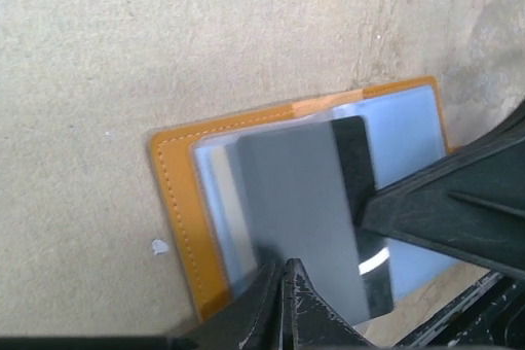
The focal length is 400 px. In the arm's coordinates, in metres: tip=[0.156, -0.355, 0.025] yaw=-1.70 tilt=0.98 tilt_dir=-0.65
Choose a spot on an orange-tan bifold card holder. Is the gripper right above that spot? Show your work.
Orange-tan bifold card holder: at (171, 145)
Where the gripper would land: (261, 262)
Offset right in the image ~ -0.037 m
Offset up in the image ~ 0.044 m
Image right, in the arm's axes = (cos(yaw), sin(yaw)) = (cos(-1.70), sin(-1.70)) = (-0.129, -0.992)
Image up, in the arm's axes = (-sin(yaw), cos(yaw)) = (0.992, -0.129)
Move = offset right * image right + offset up * image up = -0.037 * (-0.129, -0.992) + 0.044 * (0.992, -0.129) = (0.048, 0.031) m
Target = tip + move = (0.156, -0.355) + (0.048, 0.031) = (0.204, -0.324) m
Distance to move = sqrt(0.048**2 + 0.031**2) = 0.057 m
Lined up (within 0.02 m)? 0.057 >= 0.02, so no
